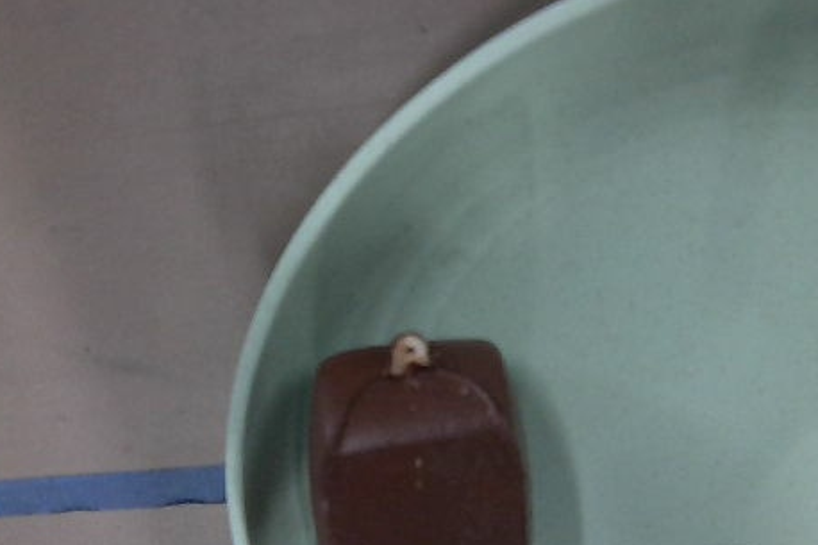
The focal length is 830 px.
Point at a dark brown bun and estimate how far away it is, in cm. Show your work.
Pixel: (422, 524)
Endpoints: (316, 528), (525, 499)
Size in the image = √((525 - 316)² + (528 - 499)²) = 211 px
Real size ≈ 3.3 cm
Distance = focal length · real size / size in the image = 830 · 3.3 / 211 = 13.0 cm
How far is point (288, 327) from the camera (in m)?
0.14
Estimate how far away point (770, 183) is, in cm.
14.5
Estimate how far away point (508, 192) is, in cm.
14.8
